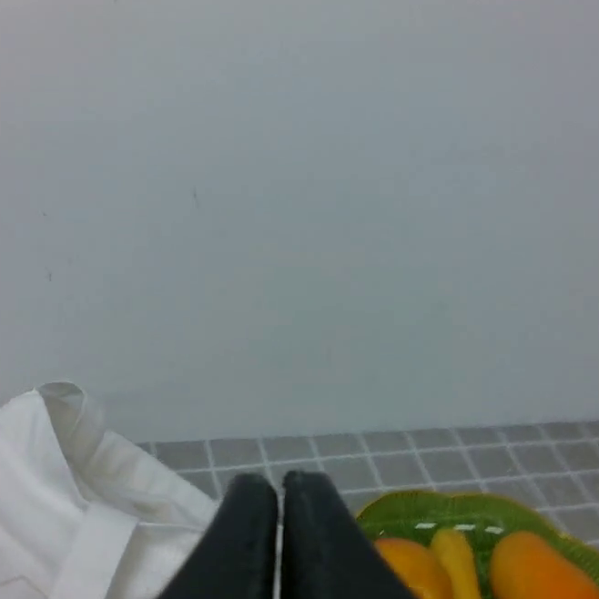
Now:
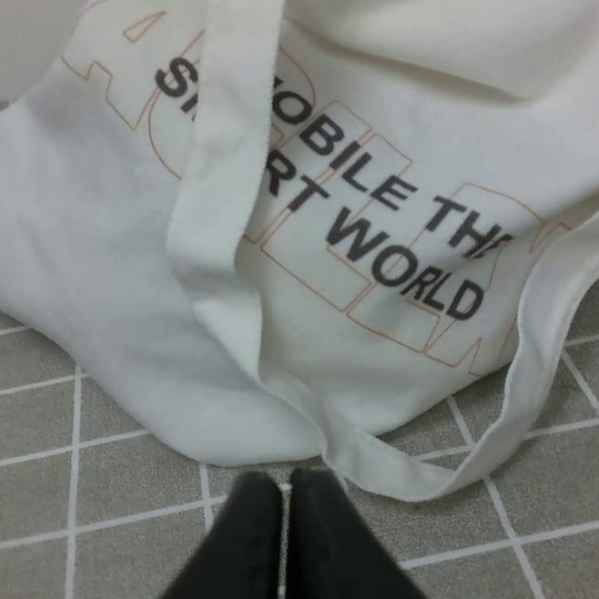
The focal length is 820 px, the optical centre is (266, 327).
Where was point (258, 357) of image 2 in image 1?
out of view
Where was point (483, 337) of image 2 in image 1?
out of view
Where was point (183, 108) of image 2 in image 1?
out of view
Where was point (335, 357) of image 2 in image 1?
out of view
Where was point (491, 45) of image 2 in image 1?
out of view
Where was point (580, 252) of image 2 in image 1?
out of view
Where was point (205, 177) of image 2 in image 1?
out of view
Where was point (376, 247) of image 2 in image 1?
out of view
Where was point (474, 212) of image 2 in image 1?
out of view
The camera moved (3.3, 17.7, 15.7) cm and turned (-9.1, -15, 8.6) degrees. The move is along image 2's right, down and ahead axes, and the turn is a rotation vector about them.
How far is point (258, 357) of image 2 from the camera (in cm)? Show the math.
Match in image 1: out of view, so can't triangulate
Estimated depth: about 25.2 cm
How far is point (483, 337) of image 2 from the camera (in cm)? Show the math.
Match in image 1: out of view, so can't triangulate
Estimated depth: about 27.6 cm
